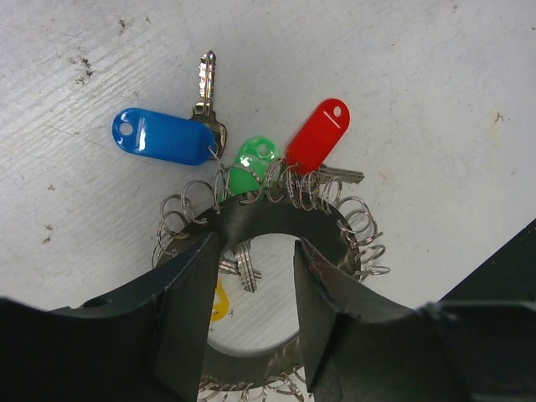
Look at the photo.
If the camera panned left, would the blue key seen at (144,133)'s distance from the centre of the view grow? Answer: No.
Where, right or left, would the blue key seen at (144,133) be in a top-bottom flipped copy of the picture? Answer: Left.
